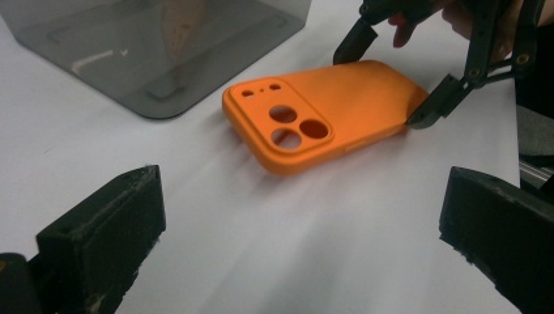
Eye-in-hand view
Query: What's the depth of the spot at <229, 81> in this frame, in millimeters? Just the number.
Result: 236
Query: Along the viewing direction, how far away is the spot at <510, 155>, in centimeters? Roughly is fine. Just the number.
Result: 24
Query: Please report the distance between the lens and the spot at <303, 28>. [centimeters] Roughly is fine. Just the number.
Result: 32
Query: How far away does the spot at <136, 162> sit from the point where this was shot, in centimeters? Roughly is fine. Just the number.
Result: 17
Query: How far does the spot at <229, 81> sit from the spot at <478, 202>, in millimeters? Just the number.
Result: 203
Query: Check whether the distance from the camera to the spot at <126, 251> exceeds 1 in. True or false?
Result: true
